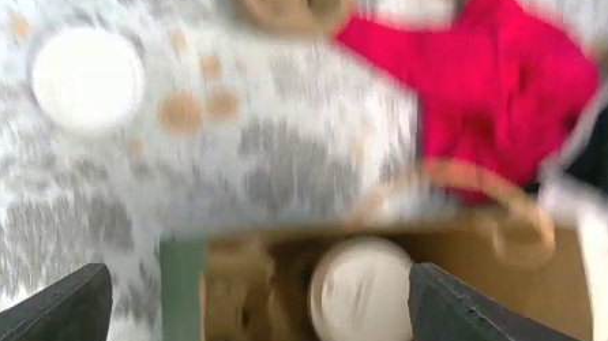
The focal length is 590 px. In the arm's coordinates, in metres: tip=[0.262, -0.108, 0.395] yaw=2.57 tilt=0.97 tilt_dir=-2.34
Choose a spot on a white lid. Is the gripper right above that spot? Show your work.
White lid: pixel (86, 63)
Spot straight below the gripper: (146, 241)
Offset right in the picture ≈ -0.055 m
Offset up in the picture ≈ 0.152 m
Picture right, in the arm's axes = (cos(yaw), sin(yaw)) = (cos(2.57), sin(2.57)) = (-0.841, 0.541)
Picture up, in the arm's axes = (-sin(yaw), cos(yaw)) = (-0.541, -0.841)
Move = offset right * picture right + offset up * picture up = -0.055 * (-0.841, 0.541) + 0.152 * (-0.541, -0.841) = (-0.036, -0.158) m
Goal = tip + move = (0.262, -0.108) + (-0.036, -0.158) = (0.226, -0.266) m
Length of the move = sqrt((-0.036)^2 + (-0.158)^2) = 0.162 m
Lined up (within 0.02 m)? 0.162 >= 0.02, so no
